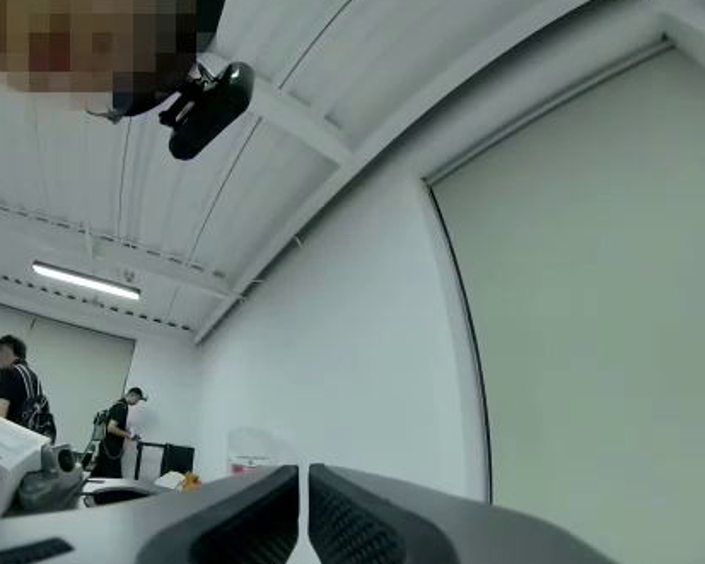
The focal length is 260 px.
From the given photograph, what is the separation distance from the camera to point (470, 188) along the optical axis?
4.013ft

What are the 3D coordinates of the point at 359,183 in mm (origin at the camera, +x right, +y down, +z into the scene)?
(54, -627, 1676)

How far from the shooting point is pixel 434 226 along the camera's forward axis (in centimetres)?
119.6

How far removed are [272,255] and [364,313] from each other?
1.166 metres

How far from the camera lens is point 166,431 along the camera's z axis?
2.651 meters

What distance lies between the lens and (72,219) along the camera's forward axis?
1.542 metres

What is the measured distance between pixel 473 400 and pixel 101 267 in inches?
138.03

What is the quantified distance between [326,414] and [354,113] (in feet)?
5.266

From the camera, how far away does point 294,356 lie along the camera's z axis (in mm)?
1507

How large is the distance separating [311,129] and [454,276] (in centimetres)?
98.9

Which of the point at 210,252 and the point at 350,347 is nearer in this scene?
the point at 350,347

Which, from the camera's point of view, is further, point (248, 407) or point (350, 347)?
point (248, 407)

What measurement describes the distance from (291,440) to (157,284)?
2.530 metres

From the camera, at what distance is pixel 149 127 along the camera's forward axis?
1220 millimetres

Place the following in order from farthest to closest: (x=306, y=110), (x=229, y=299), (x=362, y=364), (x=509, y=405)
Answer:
(x=229, y=299) → (x=306, y=110) → (x=362, y=364) → (x=509, y=405)

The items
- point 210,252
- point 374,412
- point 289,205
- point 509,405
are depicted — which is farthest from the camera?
point 210,252

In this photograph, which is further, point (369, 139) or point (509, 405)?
point (369, 139)

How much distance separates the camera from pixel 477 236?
1.114m

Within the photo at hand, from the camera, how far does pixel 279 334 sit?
1.767 meters

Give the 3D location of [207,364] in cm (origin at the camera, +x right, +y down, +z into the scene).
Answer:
(-204.3, 112.1, 313.3)

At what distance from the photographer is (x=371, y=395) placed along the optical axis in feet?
3.211

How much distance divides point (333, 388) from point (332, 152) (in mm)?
1234

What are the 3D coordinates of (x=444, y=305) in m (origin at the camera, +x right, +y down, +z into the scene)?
(0.328, 0.074, 0.919)
